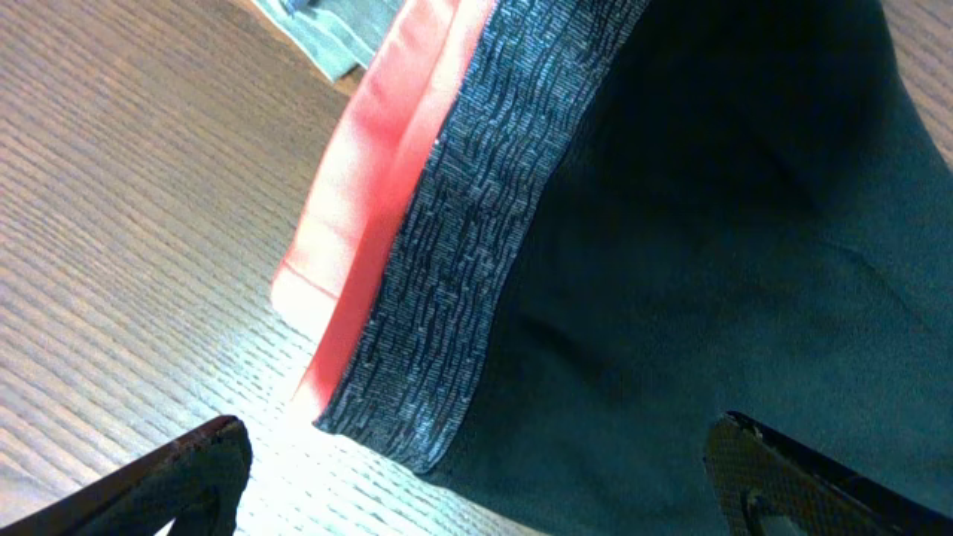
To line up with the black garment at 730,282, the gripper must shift right.
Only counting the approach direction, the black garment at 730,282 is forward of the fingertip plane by 87 millimeters.
